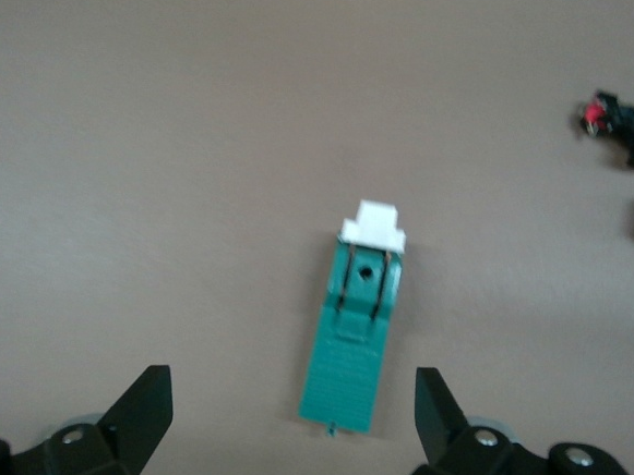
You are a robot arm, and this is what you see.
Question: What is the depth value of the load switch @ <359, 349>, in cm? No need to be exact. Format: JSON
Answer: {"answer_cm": 26}

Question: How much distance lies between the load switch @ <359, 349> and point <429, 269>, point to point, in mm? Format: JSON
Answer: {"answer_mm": 83}

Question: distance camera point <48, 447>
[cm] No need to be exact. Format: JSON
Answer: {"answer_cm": 10}

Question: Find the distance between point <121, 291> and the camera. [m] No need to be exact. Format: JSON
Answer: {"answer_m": 0.30}

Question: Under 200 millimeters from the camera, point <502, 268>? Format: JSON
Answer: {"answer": false}

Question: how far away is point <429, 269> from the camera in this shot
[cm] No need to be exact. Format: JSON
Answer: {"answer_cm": 30}

